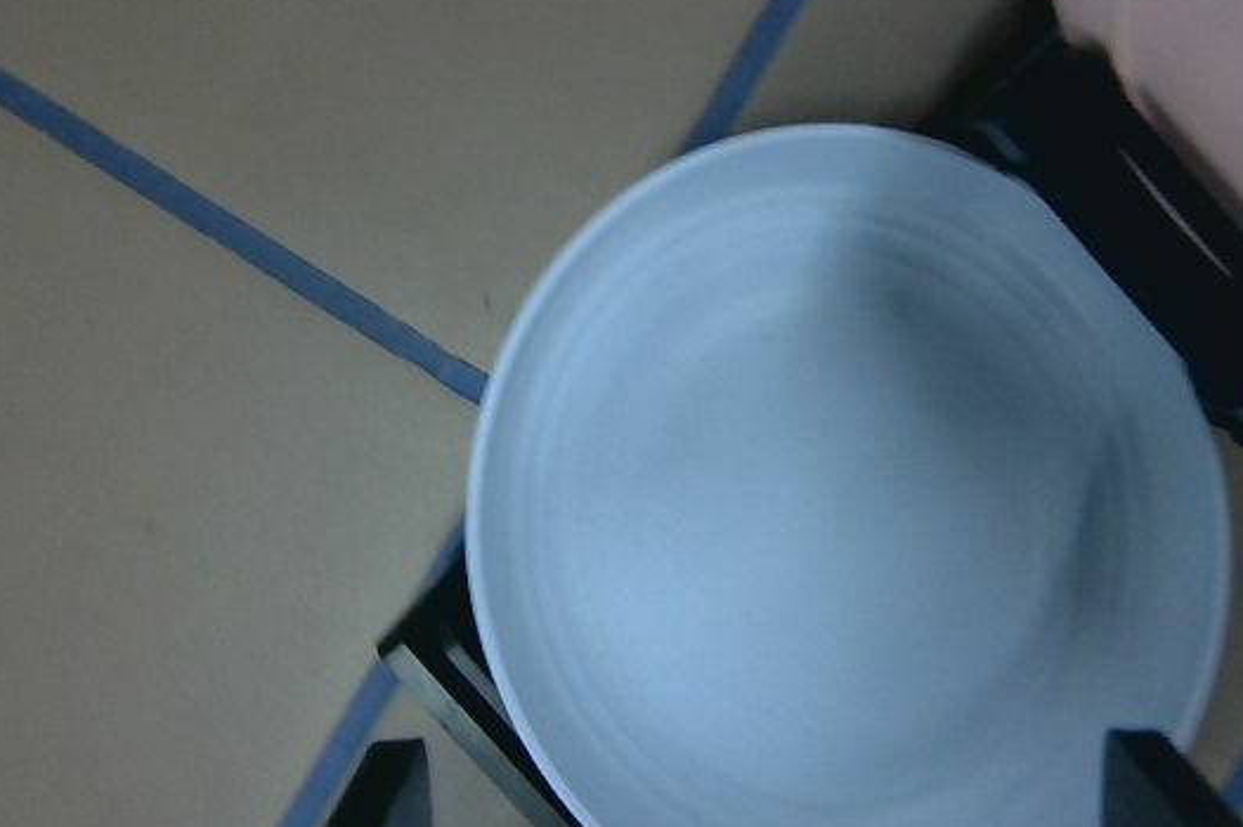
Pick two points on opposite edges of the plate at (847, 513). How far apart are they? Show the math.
Actual size ≈ 19.7 cm
Edges: (469, 526), (1225, 526)
Size in the image = 1225 − 469 = 756 px
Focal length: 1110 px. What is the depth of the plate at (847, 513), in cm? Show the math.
Distance from the camera = focal length × actual size / size in the image = 1110 × 19.7 / 756 = 28.9 cm
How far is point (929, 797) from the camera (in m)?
0.308
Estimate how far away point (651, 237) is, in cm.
29.8
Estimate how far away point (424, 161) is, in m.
0.327
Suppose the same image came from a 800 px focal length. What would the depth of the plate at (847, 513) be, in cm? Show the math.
Distance from the camera = focal length × actual size / size in the image = 800 × 19.7 / 756 = 20.8 cm
